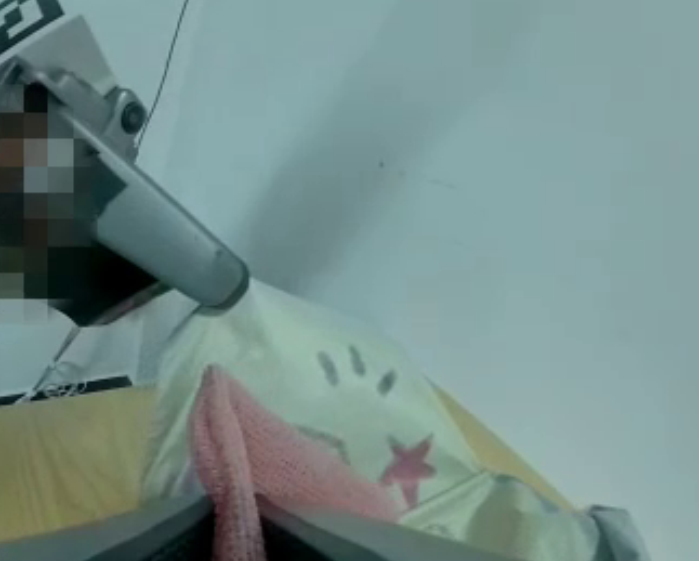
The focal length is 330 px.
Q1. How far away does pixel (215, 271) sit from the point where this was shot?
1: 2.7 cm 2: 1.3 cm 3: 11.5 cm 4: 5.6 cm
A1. 3

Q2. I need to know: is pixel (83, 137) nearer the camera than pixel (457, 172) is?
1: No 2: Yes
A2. 2

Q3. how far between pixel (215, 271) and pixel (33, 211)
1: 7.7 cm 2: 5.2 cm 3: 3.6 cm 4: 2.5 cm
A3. 1

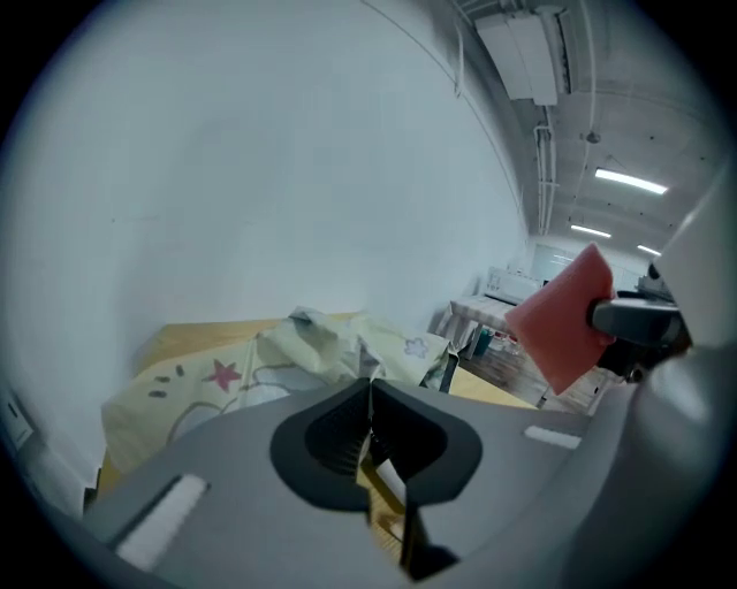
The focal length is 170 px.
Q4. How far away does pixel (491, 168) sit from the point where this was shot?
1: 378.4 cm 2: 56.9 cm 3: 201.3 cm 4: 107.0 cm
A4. 4

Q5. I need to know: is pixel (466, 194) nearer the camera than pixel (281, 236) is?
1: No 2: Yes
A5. 1

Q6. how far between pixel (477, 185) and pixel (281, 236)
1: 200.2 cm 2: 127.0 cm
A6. 2

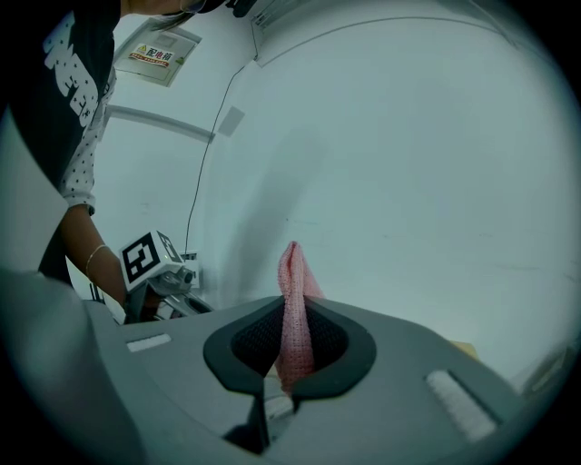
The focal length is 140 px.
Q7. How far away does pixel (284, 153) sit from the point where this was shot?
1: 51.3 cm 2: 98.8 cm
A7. 1

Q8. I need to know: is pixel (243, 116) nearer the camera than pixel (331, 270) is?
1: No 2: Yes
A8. 1

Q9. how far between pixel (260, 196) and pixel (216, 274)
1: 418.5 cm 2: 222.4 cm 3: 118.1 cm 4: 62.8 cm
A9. 4

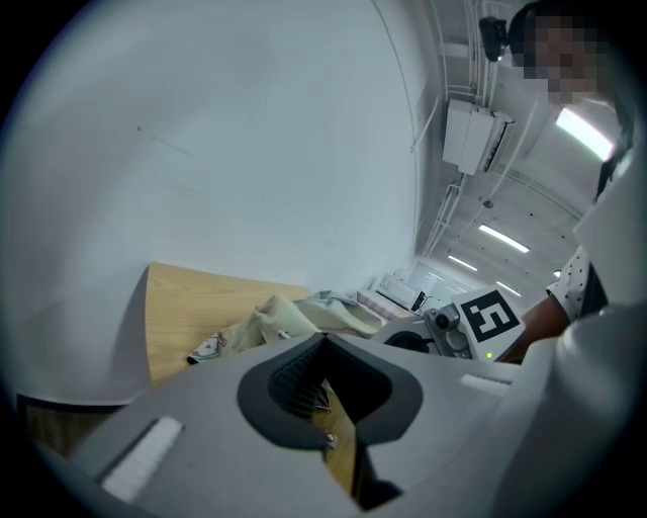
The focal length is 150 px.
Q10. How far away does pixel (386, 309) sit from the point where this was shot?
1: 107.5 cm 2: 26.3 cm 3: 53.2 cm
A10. 1

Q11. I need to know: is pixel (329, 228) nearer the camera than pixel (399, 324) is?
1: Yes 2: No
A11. 2

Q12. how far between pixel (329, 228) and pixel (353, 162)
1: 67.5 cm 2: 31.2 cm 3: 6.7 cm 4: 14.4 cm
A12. 2

